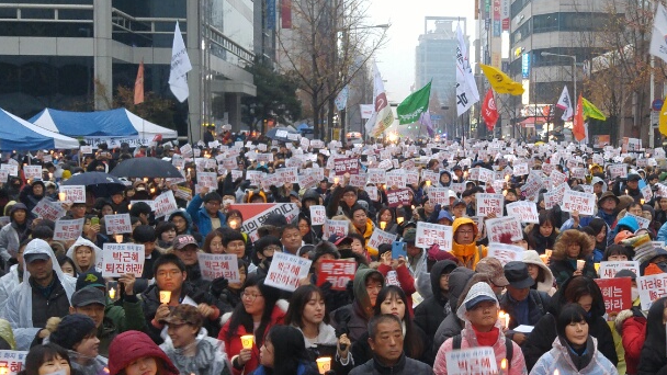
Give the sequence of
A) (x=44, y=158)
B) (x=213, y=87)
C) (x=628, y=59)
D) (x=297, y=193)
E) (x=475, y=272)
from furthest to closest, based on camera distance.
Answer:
(x=213, y=87) → (x=628, y=59) → (x=44, y=158) → (x=297, y=193) → (x=475, y=272)

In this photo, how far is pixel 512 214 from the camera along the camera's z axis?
11606 mm

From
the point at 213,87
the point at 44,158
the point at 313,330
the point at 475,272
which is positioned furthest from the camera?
the point at 213,87

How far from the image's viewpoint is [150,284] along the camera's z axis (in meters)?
8.75

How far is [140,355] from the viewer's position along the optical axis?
17.1 feet

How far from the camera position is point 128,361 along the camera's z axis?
5227mm

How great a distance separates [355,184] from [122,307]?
13.1 metres

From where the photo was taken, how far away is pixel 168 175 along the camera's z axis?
787 inches

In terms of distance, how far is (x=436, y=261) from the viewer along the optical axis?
360 inches

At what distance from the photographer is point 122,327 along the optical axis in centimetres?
742

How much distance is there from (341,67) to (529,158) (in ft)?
58.5

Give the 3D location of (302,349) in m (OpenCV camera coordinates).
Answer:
(-0.16, 0.89, 5.63)

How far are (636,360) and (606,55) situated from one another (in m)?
59.7

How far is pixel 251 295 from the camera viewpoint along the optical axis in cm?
681

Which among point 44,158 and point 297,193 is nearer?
point 297,193

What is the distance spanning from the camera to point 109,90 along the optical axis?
48.4 meters

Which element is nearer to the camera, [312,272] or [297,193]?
[312,272]

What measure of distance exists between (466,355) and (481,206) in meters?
7.11

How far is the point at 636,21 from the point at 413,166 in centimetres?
2557

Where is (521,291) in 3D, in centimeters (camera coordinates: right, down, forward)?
(137, 76, 721)

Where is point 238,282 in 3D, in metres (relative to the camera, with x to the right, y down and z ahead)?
(-0.80, 0.83, 9.06)

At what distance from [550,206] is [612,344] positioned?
7492 millimetres

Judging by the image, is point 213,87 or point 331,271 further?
point 213,87
